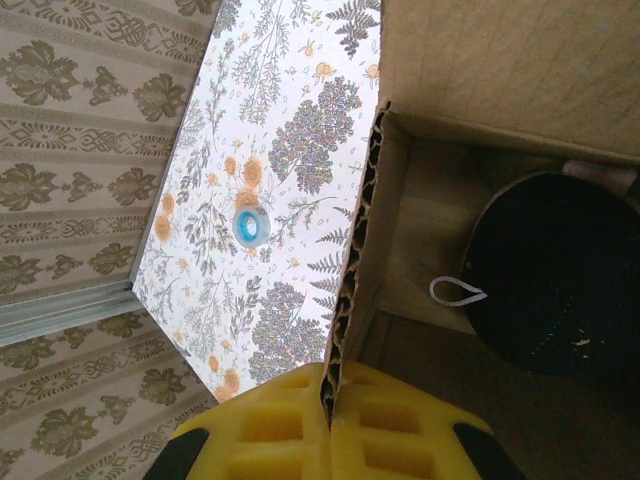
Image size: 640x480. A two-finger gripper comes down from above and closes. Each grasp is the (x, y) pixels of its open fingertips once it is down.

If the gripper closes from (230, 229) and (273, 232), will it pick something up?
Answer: Yes

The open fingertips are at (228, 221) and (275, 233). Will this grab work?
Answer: Yes

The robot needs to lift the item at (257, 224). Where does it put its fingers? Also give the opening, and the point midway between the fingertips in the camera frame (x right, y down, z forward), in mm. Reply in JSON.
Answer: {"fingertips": [[246, 197], [255, 256]], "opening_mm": 72, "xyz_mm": [-87, -17, 469]}

